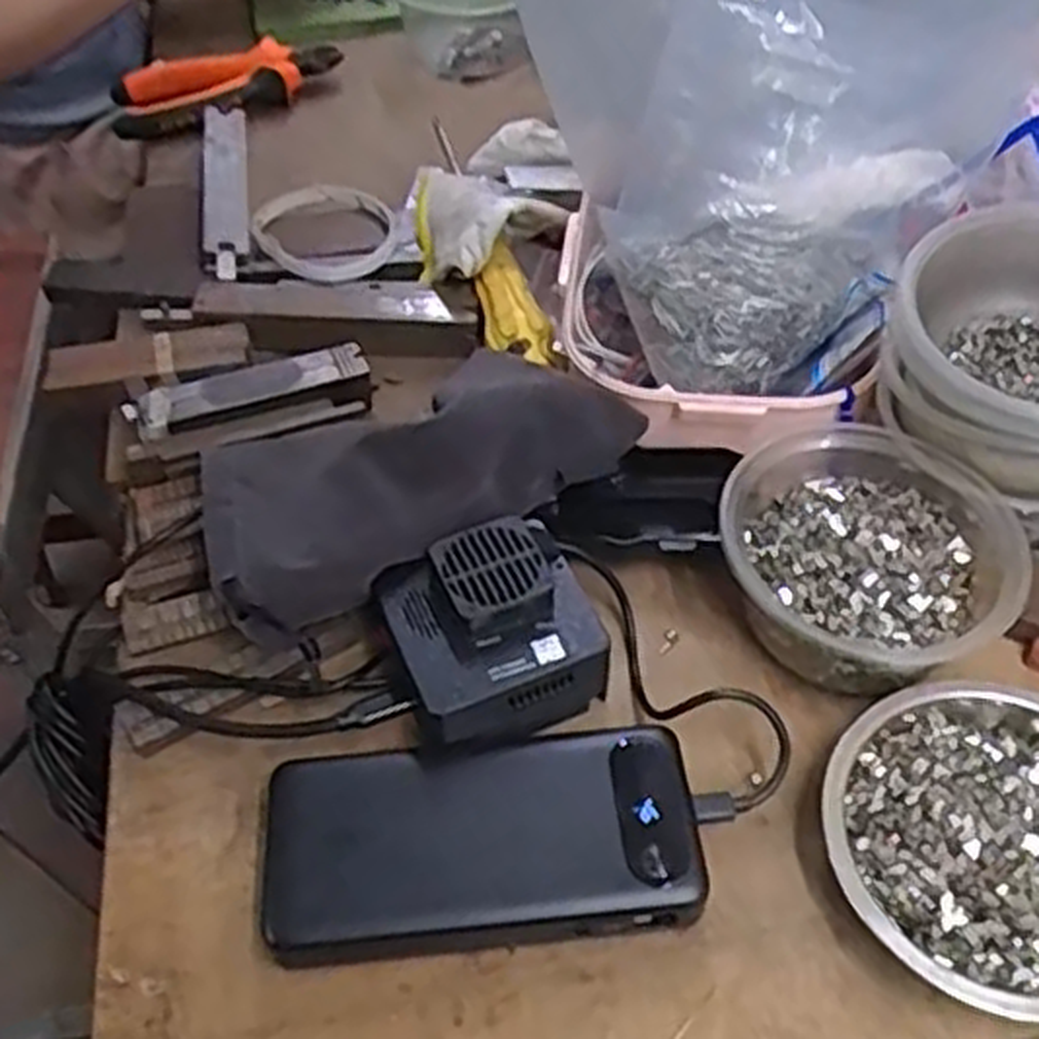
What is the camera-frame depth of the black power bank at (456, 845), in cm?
41.4
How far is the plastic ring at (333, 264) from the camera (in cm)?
64.7
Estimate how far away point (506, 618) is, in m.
0.428
